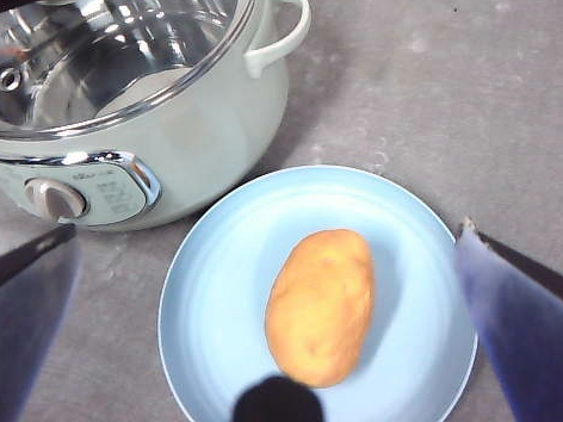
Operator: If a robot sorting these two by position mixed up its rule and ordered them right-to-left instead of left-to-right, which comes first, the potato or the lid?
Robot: The potato
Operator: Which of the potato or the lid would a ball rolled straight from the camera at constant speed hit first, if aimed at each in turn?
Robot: The potato
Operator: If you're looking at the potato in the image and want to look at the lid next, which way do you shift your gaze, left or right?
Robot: Left
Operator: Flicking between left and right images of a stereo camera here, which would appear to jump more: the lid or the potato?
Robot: The potato
